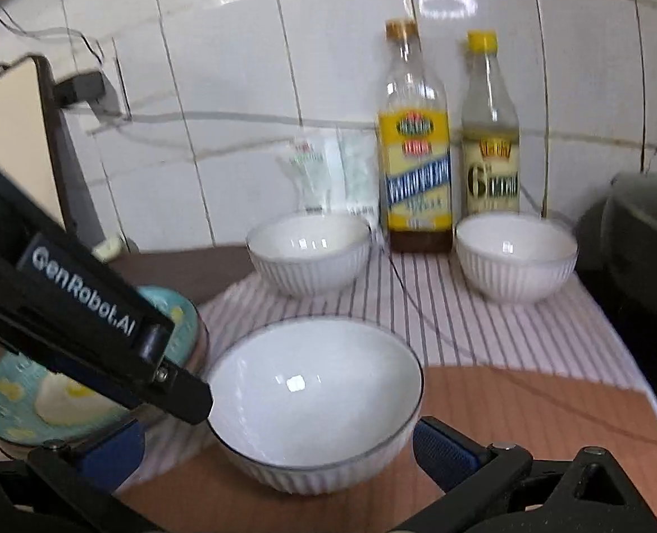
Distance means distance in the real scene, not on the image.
Euclidean distance pixel (197, 137) to pixel (345, 146) = 19 centimetres
Euclidean pixel (401, 233)–pixel (522, 93) = 24 centimetres
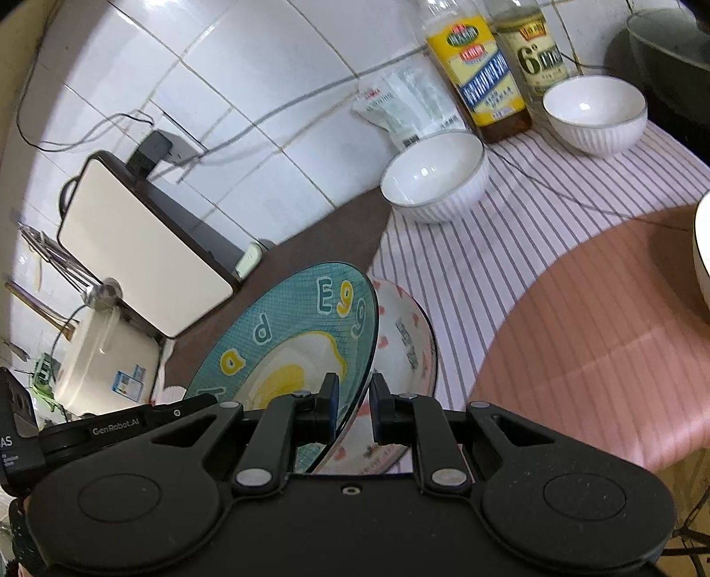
Euclidean distance pixel (160, 351) to pixel (299, 128) = 61 centimetres
Euclidean pixel (562, 135)–pixel (218, 111) = 43 centimetres
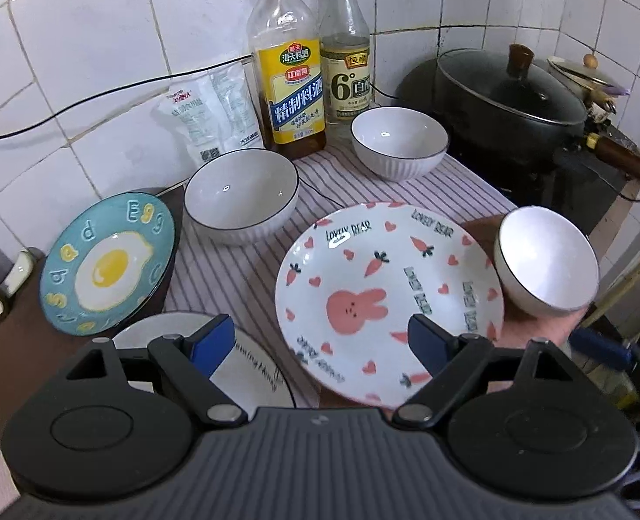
Euclidean distance pixel (573, 125) to pixel (79, 184) = 66 centimetres
Euclidean pixel (328, 219)–pixel (90, 170) = 32 centimetres
